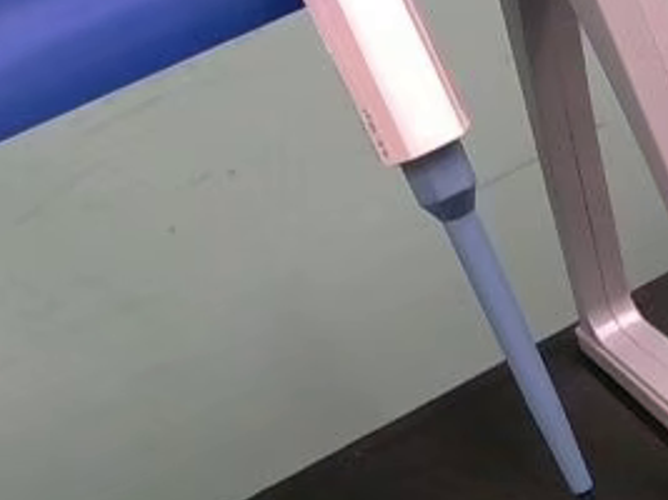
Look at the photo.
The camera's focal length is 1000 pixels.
Do you think the point at (153, 423) or the point at (431, 486) is closer to the camera?
Answer: point at (431, 486)
Roughly how far is the point at (241, 1) from the point at (301, 206) in the actual scene, in mm? No need to be exact. Digits only.
Answer: 428
Is distance camera to the point at (301, 206) smaller than 900 millimeters? Write 1 for yes and 0 for no.
Answer: 1
In three-dimensional space, how far apart are the point at (303, 283) and the point at (153, 423), in mm? No need to be exact. Digits only.
Answer: 145
Tell me the distance between the point at (51, 203) and the point at (406, 391). I need it in mm. No need to be exact. Digits only.
Answer: 287
Next: the point at (303, 283) or the point at (241, 1), which is closer to the camera?
Answer: point at (241, 1)
From this vantage point, how far off is the point at (51, 203), in mm? No need to be exact. Digits only.
Answer: 656
Find the depth of the point at (406, 391). I need it in mm. No need to be exact. Digits only.
Answer: 745
